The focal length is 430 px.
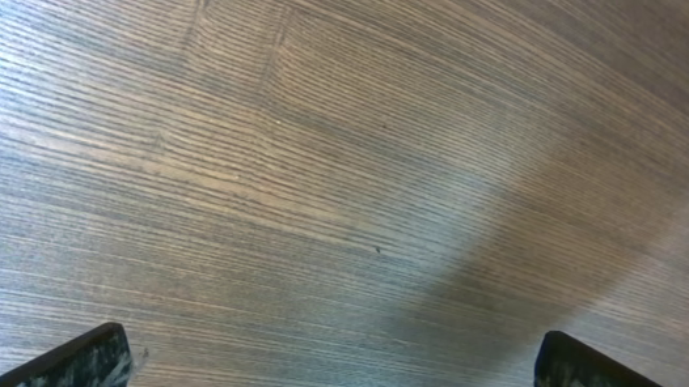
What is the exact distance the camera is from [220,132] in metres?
0.197

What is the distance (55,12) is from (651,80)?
34.0 cm

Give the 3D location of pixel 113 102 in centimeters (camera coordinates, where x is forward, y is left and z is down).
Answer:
(18.1, 9.9, -3.9)

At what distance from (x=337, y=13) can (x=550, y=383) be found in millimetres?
180

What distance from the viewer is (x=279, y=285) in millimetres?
218

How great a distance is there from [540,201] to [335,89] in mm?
149

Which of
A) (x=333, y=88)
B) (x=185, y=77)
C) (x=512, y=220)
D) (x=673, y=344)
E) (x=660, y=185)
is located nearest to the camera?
(x=185, y=77)

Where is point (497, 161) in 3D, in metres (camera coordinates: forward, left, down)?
(0.251, -0.090, -0.019)

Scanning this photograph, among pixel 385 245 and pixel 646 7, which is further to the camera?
pixel 646 7

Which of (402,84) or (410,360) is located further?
(410,360)

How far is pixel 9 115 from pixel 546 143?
275 millimetres

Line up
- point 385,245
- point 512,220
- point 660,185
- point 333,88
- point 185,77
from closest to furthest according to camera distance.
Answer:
1. point 185,77
2. point 333,88
3. point 385,245
4. point 512,220
5. point 660,185

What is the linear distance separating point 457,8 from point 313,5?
0.080 meters

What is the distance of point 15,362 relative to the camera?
0.183 meters

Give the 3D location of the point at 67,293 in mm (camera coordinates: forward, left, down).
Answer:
(186, 124, 45)

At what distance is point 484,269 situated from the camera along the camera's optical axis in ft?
0.854

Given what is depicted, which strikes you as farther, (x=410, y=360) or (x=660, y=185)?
(x=660, y=185)

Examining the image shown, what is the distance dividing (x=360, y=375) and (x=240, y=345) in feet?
0.241

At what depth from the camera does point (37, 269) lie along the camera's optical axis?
0.180 meters

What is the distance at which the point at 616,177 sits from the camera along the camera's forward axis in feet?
0.936

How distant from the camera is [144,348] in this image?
200 mm

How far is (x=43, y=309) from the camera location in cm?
18.3

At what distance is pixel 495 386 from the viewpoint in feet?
0.915
